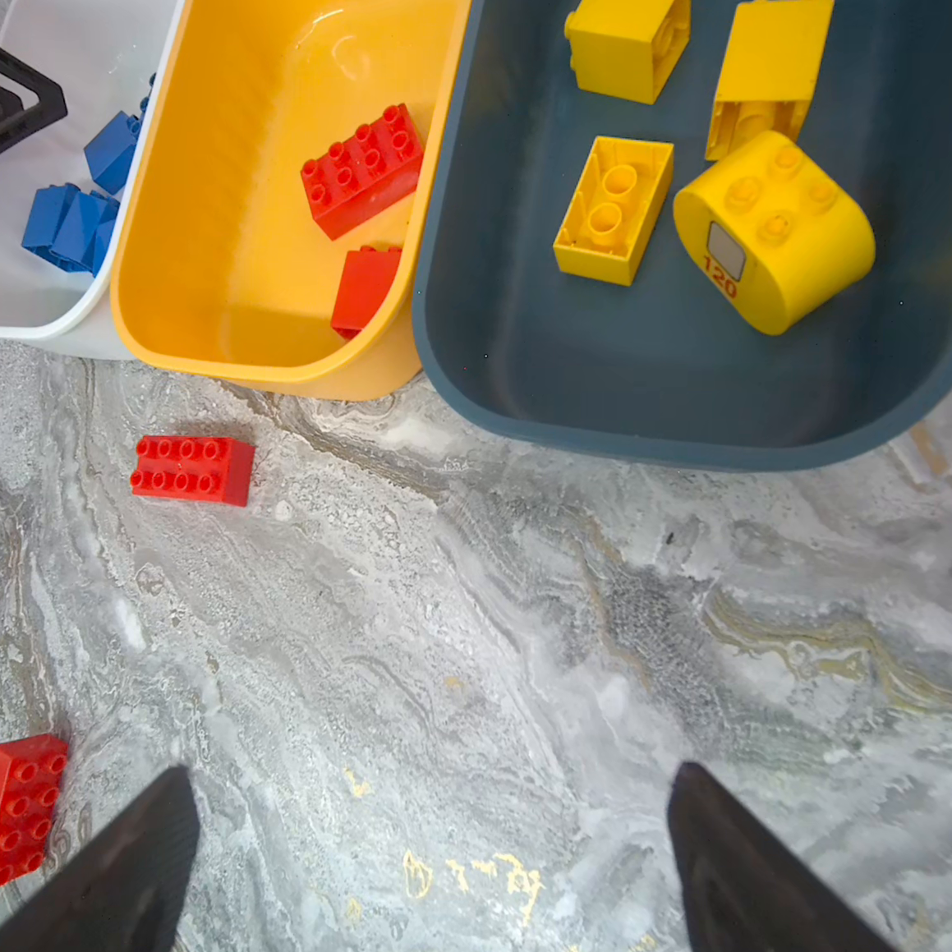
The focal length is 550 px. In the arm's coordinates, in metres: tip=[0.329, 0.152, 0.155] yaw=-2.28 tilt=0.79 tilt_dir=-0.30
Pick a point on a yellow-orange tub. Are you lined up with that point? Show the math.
Yellow-orange tub: at (283, 73)
Spot straight below the gripper: (552, 697)
Error right in the picture ≈ -0.137 m
Error up in the picture ≈ 0.329 m
Picture right, in the arm's axes = (cos(yaw), sin(yaw)) = (cos(-2.28), sin(-2.28)) = (-0.651, -0.759)
Picture up, in the arm's axes = (-sin(yaw), cos(yaw)) = (0.759, -0.651)
Move = error right · picture right + error up · picture up = -0.137 · (-0.651, -0.759) + 0.329 · (0.759, -0.651) = (0.339, -0.110) m
Target = tip + move = (0.329, 0.152) + (0.339, -0.110) = (0.668, 0.042) m
Distance to move = √(0.339² + (-0.110)²) = 0.356 m
Lined up (within 0.02 m)? 0.356 ≥ 0.02, so no
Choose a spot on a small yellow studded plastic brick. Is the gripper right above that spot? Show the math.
Small yellow studded plastic brick: at (776, 234)
Spot straight below the gripper: (552, 697)
Error right in the picture ≈ 0.088 m
Error up in the picture ≈ 0.143 m
Picture right, in the arm's axes = (cos(yaw), sin(yaw)) = (cos(-2.28), sin(-2.28)) = (-0.651, -0.759)
Picture up, in the arm's axes = (-sin(yaw), cos(yaw)) = (0.759, -0.651)
Move = error right · picture right + error up · picture up = 0.088 · (-0.651, -0.759) + 0.143 · (0.759, -0.651) = (0.051, -0.160) m
Target = tip + move = (0.329, 0.152) + (0.051, -0.160) = (0.380, -0.008) m
Distance to move = √(0.051² + (-0.160)²) = 0.168 m
Lined up (within 0.02 m)? 0.168 ≥ 0.02, so no
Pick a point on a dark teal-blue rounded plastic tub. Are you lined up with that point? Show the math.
Dark teal-blue rounded plastic tub: at (567, 361)
Spot straight below the gripper: (552, 697)
Error right in the picture ≈ 0.016 m
Error up in the picture ≈ 0.131 m
Picture right, in the arm's axes = (cos(yaw), sin(yaw)) = (cos(-2.28), sin(-2.28)) = (-0.651, -0.759)
Picture up, in the arm's axes = (-sin(yaw), cos(yaw)) = (0.759, -0.651)
Move = error right · picture right + error up · picture up = 0.016 · (-0.651, -0.759) + 0.131 · (0.759, -0.651) = (0.089, -0.097) m
Target = tip + move = (0.329, 0.152) + (0.089, -0.097) = (0.418, 0.055) m
Distance to move = √(0.089² + (-0.097)²) = 0.132 m
Lined up (within 0.02 m)? 0.132 ≥ 0.02, so no
